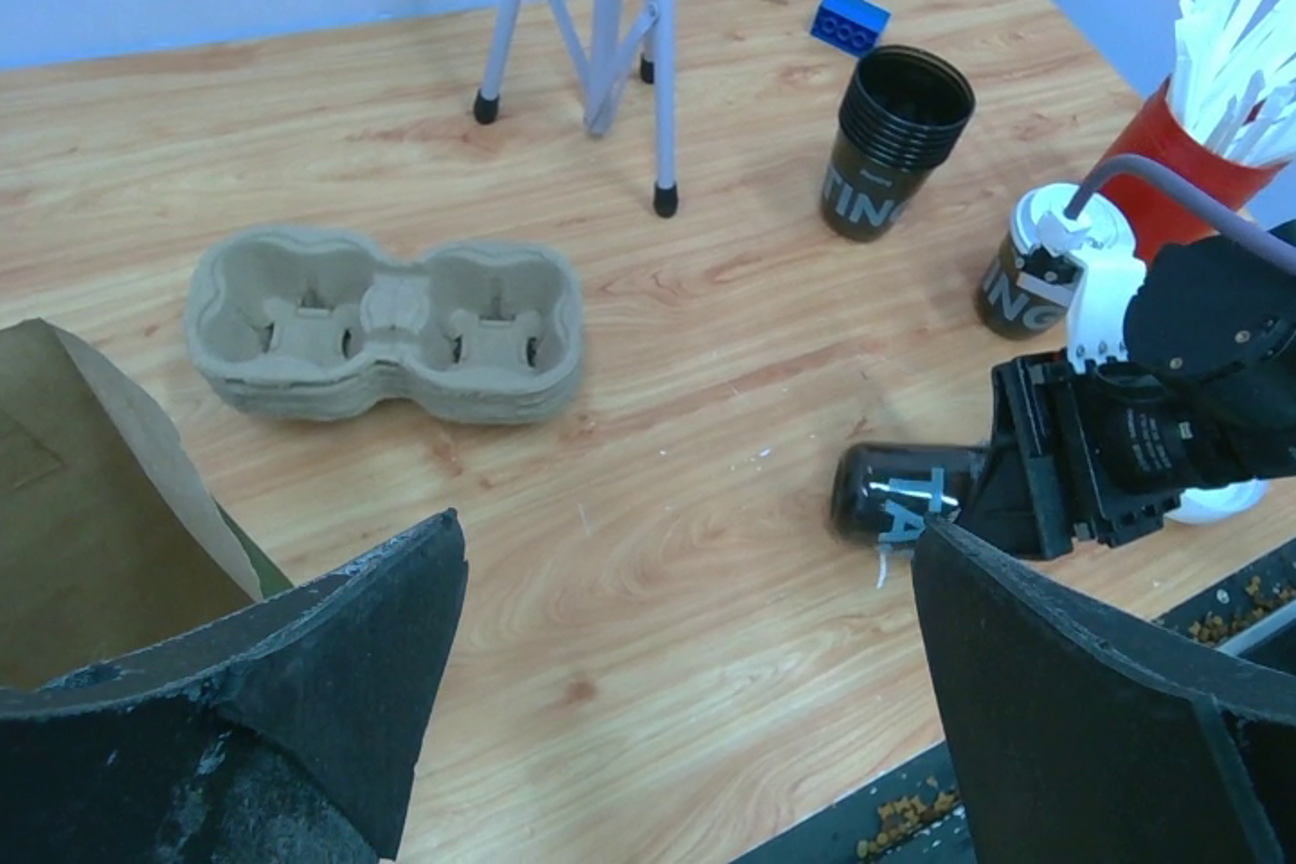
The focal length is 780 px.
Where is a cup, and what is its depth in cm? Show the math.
Position in the image: (897, 89)
Opposite edges: (839, 121), (934, 169)
Size in the image = √((934 − 839)² + (169 − 121)²) = 106 px
Physical size ≈ 7.6 cm
Distance from the camera = focal length × physical size / size in the image = 780 × 7.6 / 106 = 55.9 cm
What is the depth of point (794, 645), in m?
0.476
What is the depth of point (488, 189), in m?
0.601
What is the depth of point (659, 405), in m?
0.538
